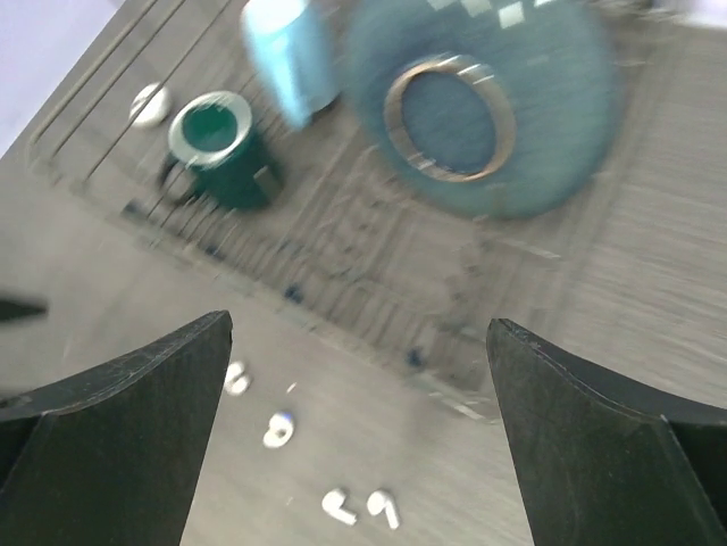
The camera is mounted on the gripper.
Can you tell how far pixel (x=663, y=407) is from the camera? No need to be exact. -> 7 cm
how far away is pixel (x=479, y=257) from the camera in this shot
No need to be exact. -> 41 cm
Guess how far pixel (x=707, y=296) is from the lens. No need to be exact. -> 36 cm
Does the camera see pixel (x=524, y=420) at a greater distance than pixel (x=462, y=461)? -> no
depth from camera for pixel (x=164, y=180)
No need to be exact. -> 41 cm
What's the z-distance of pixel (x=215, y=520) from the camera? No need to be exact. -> 39 cm
